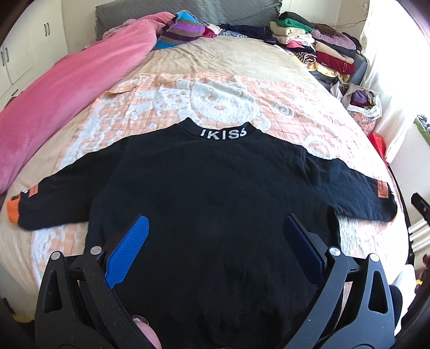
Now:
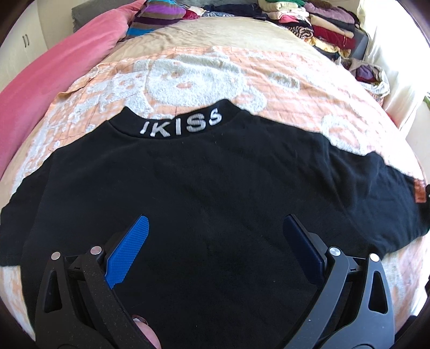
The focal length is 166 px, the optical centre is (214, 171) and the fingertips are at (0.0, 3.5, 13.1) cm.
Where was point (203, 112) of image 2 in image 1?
[238, 129]
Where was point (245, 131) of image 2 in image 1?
[259, 141]
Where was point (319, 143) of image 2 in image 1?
[299, 150]
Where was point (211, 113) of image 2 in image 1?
[241, 130]
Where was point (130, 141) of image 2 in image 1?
[194, 139]
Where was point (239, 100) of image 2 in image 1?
[254, 122]
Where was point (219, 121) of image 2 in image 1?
[245, 134]
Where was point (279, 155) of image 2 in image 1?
[276, 155]
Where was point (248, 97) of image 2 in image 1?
[259, 121]
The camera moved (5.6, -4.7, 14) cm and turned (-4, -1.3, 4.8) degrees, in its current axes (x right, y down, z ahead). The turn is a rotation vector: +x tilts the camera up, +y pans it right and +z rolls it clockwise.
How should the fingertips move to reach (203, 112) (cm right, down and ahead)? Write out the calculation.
In image 1: (238, 129)
Lens distortion: small
With the camera's turn undone = (238, 129) rotated by (4, 1.3, -4.8) degrees = (238, 114)
Shift in x = 238 - 203 = 35 px
Pixels from centre = 238 - 214 = 24 px
Depth = (focal length · move right - pixels from centre · move ahead) / shift = (166 · 5.6 - 24 · 14) / 35 = (929.6 - 336) / 35 = 593.6 / 35 = 17.0 cm
Right of the camera ≈ -1.2 cm
Down from the camera ≈ -6.4 cm
From the fingertips = (right, down, depth) - fingertips = (-1.2, -6.4, 17.0) - (0.0, 3.5, 13.1) = (-1.2, -9.9, 3.9) cm
Would closing now pinch that exact spot? no
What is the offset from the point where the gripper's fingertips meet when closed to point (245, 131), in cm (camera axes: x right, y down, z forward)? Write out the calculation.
In image 1: (259, 141)
Lens distortion: small
With the camera's turn undone = (259, 141) rotated by (4, 1.3, -4.8) degrees = (261, 125)
Shift in x = 261 - 245 = 16 px
Pixels from centre = 261 - 214 = 47 px
Depth = (focal length · move right - pixels from centre · move ahead) / shift = (166 · 5.6 - 47 · 14) / 16 = (929.6 - 658) / 16 = 271.6 / 16 = 17.0 cm
Right of the camera ≈ 3.3 cm
Down from the camera ≈ -4.3 cm
From the fingertips = (right, down, depth) - fingertips = (3.3, -4.3, 17.0) - (0.0, 3.5, 13.1) = (3.3, -7.8, 3.9) cm
Would closing now pinch that exact spot? no
